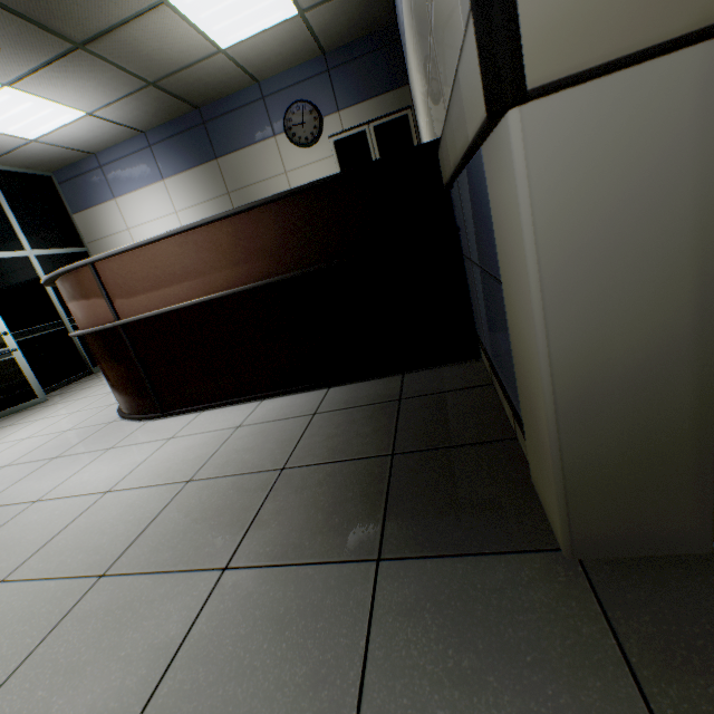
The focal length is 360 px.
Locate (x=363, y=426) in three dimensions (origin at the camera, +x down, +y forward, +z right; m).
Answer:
(0.34, 1.75, 0.03)

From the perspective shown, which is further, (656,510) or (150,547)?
(150,547)

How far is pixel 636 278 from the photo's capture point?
630 millimetres

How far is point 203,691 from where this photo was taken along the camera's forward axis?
0.80m

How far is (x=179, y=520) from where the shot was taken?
1432 mm

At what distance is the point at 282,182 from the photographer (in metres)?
5.44

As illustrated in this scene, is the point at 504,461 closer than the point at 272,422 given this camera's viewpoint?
Yes

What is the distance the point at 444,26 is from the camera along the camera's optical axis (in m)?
1.19

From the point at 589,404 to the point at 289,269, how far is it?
1802 millimetres

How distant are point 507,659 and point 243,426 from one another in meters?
1.76

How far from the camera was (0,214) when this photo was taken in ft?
16.9

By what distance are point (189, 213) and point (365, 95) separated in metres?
3.27

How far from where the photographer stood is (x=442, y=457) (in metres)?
1.35

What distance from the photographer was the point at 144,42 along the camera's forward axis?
364 cm

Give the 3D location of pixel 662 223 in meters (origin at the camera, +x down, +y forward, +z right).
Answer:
(-0.22, 0.60, 0.51)

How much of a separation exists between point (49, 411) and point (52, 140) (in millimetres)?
3818

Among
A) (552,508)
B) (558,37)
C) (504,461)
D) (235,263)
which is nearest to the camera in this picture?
(558,37)

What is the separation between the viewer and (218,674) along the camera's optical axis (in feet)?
2.71

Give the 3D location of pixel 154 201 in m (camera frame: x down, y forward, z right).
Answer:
(-2.56, 5.88, -3.34)

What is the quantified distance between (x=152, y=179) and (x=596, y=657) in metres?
7.20

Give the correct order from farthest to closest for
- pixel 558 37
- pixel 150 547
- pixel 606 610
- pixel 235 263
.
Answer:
1. pixel 235 263
2. pixel 150 547
3. pixel 606 610
4. pixel 558 37

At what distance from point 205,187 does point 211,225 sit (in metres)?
4.26

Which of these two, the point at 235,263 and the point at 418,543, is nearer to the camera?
the point at 418,543
